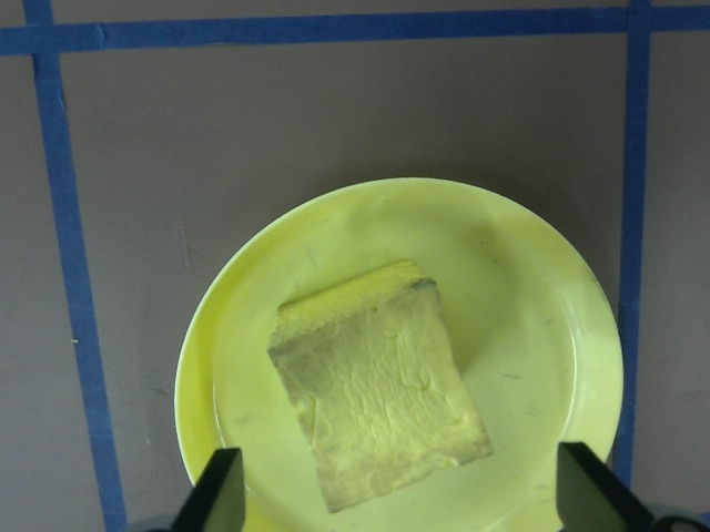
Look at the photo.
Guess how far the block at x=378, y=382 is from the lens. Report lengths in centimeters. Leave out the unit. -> 17.1
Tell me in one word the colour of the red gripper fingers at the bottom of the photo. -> Black
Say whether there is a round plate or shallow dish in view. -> Yes, there is.
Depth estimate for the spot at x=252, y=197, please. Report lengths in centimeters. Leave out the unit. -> 20.8
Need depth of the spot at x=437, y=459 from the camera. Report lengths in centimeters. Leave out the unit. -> 17.5
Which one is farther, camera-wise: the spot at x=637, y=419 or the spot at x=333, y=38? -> spot at x=637, y=419
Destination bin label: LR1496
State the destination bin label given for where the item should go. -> The destination bin label is LR1496.
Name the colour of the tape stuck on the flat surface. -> Blue
